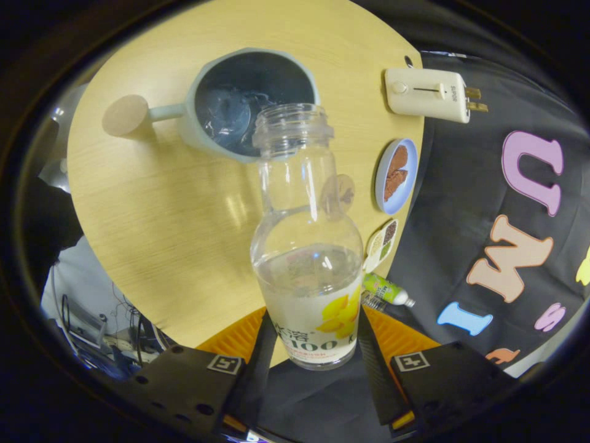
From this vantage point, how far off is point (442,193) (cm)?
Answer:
59.9 cm
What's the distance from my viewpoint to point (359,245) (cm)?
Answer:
9.7 cm
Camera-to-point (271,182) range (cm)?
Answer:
8.9 cm
